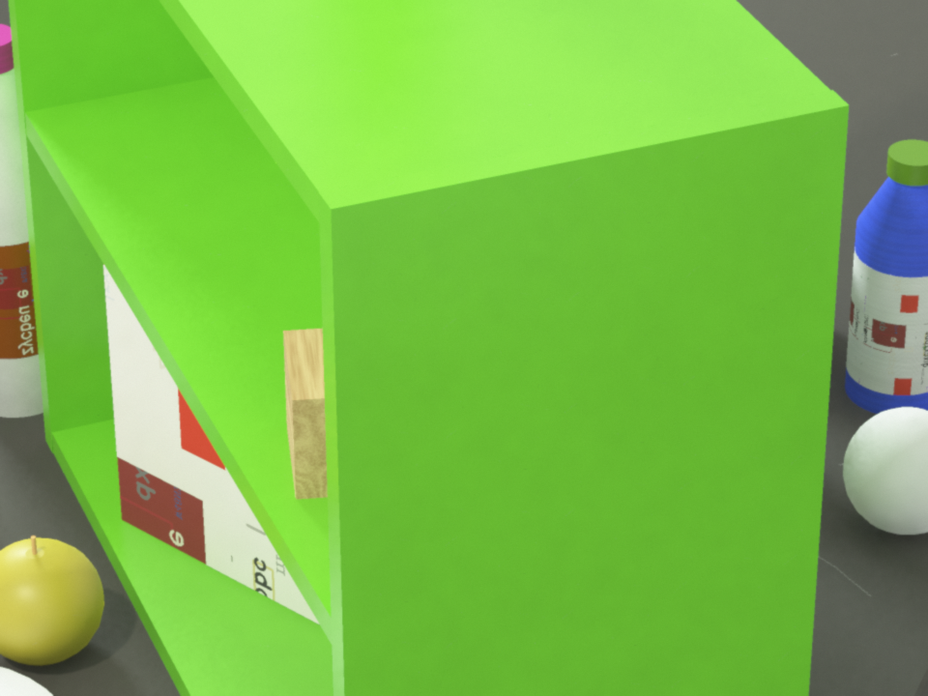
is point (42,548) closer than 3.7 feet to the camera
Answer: no
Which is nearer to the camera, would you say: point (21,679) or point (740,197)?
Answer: Point (740,197) is closer to the camera.
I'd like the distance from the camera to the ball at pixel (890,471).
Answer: Around 5.8 feet.
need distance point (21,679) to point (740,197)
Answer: 1.7 feet
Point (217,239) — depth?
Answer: Approximately 5.4 feet.
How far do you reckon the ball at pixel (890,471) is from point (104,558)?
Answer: Roughly 1.4 feet.
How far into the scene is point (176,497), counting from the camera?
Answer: Looks like 5.7 feet.
